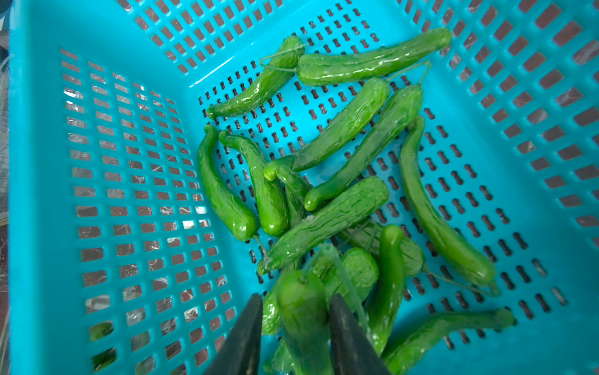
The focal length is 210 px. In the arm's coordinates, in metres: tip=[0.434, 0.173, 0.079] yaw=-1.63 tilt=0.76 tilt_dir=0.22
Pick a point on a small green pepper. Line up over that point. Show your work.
Small green pepper: at (301, 312)
Where the gripper would land: (295, 305)
Gap right in the picture ≈ 0.005 m
Gap up in the picture ≈ 0.000 m
Picture right, in the arm's axes = (cos(yaw), sin(yaw)) = (cos(-1.63), sin(-1.63)) = (-0.059, -0.998)
Picture up, in the arm's axes = (-sin(yaw), cos(yaw)) = (0.998, -0.059)
Move = gap right × picture right + gap up × picture up = 0.005 × (-0.059, -0.998) + 0.000 × (0.998, -0.059) = (0.000, -0.005) m
New position = tip + move = (0.434, 0.173) + (0.000, -0.005) = (0.434, 0.168) m
Length of the move = √(0.000² + (-0.005)²) = 0.005 m
Lined up before moving (within 0.02 m)? 0.005 < 0.02, so yes
